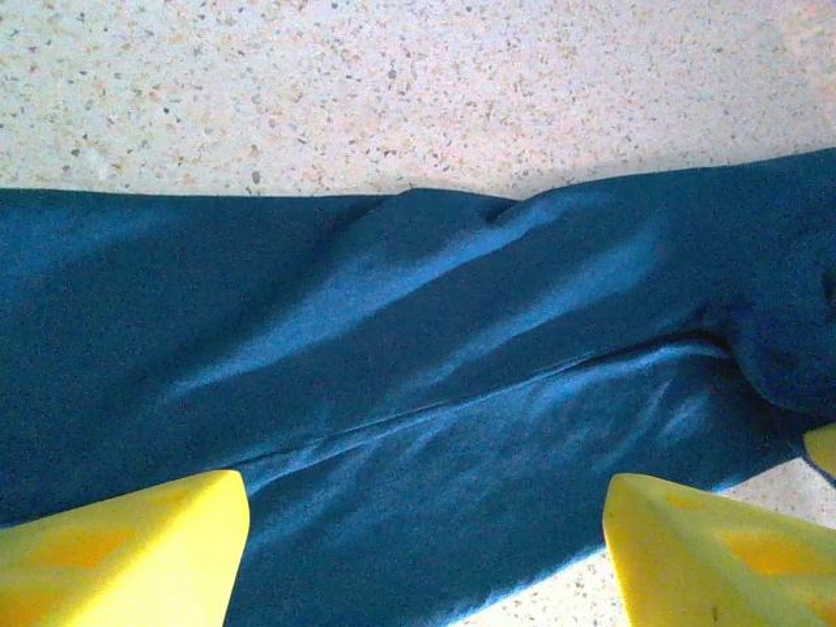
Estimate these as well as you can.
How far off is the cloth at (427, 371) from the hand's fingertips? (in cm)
Distance is 13.9 centimeters.
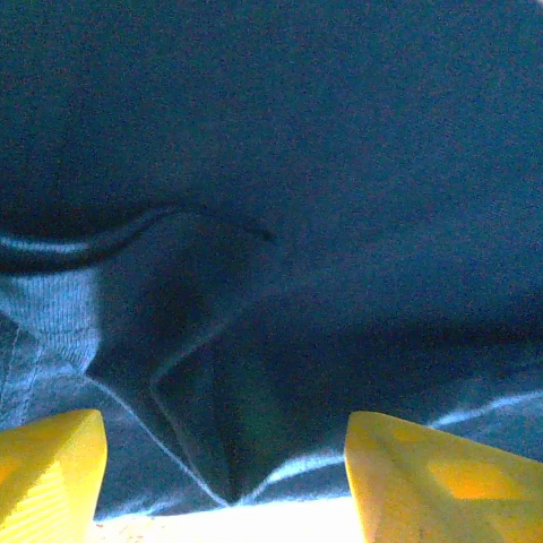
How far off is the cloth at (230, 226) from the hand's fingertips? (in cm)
Distance is 4.7 centimeters.
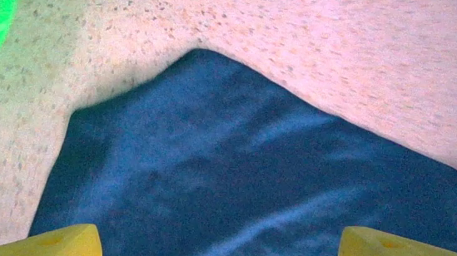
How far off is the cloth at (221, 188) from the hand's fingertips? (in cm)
Distance is 16.4 centimeters.
